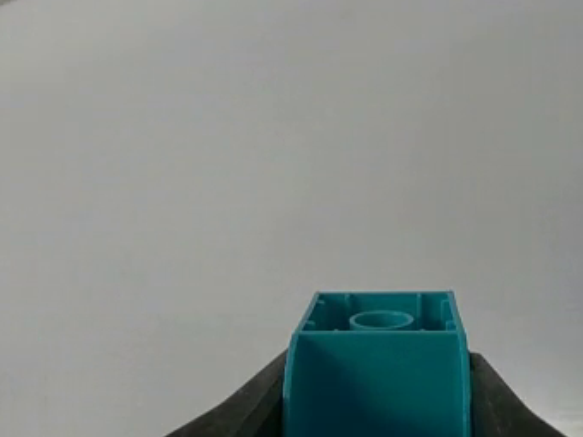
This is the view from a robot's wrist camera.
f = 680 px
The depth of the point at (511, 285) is 15.1 in.
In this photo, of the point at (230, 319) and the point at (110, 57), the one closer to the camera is the point at (230, 319).
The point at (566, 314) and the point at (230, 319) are 9.4 in apart.
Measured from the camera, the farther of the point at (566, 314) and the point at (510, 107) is the point at (510, 107).
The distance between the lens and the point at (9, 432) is 23.1 in.
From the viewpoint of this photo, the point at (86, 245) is 23.7 in away.
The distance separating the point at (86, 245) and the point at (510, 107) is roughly 14.6 in.
